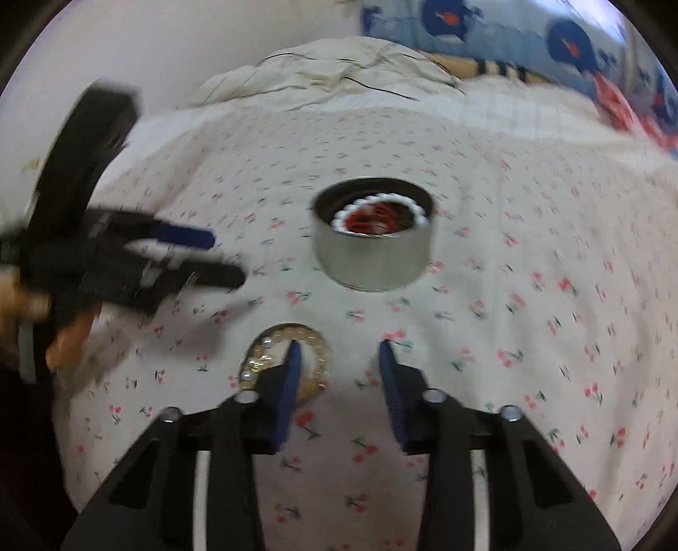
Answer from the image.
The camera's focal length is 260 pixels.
> What's the straight distance from the round metal tin at (373,258) over to the point at (339,71)? Round it. Tell me briefly.
Best guess: 76 cm.
> Which is at less depth: the surface at (179,379) or the point at (339,71)? Answer in a sentence.
The surface at (179,379) sits closer.
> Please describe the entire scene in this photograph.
A round metal container holding a white beaded item and something dark red rests on a pale floral sheet, with a shiny beaded ring-shaped item lying nearer the camera. Black gripper jaws extend from the bottom edge, and a hand holds another black device at the left. Rumpled cream fabric and a blue patterned cloth are visible in the background.
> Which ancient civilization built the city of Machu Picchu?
Machu Picchu was built by the Inca civilization.
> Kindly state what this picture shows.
The picture shows a gripper's view of a metal container and a beaded ring-shaped item on a floral sheet, with a hand holding a black device at the left.
> How much farther away does the round metal tin at (373,258) sit than the surface at (317,469)? Round it. Answer in a sentence.
The round metal tin at (373,258) sits 6 cm further back.
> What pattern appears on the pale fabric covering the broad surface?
The fabric bears a scattered pattern of small red flowers with green leaves.
